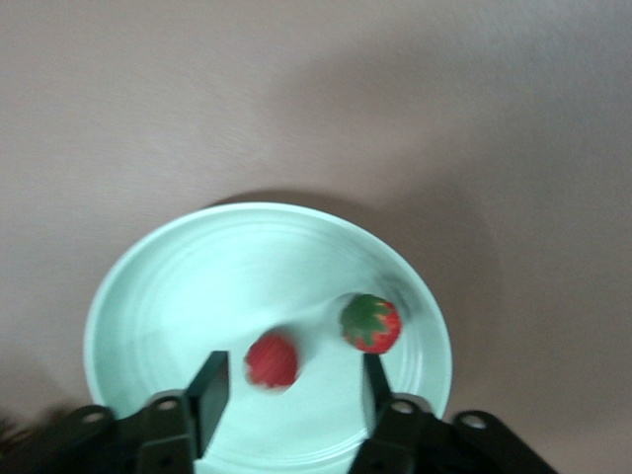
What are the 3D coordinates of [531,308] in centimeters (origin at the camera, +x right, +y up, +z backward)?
(12.4, -3.9, -22.1)

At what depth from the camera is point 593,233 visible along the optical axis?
0.207 metres

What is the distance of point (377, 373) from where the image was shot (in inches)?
5.52

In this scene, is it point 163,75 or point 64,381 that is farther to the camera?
point 64,381

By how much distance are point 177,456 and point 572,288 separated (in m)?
0.221

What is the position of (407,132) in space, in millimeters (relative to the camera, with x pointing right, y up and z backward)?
(45, 55, -194)

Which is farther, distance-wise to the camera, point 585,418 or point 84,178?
point 585,418

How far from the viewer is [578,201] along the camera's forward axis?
0.202 meters

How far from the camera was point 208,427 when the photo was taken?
0.432ft

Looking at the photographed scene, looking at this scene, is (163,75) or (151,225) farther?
(151,225)

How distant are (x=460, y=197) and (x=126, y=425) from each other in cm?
17.8

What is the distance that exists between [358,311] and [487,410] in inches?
4.71

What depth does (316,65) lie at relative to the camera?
186mm

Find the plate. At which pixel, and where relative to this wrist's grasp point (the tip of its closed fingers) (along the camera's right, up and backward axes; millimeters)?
[159, 287], offset (-78, 37, -46)

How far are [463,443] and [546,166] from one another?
0.155 m

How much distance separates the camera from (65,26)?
0.601ft

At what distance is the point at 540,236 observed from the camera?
20.8 centimetres

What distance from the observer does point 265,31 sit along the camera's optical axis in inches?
7.16
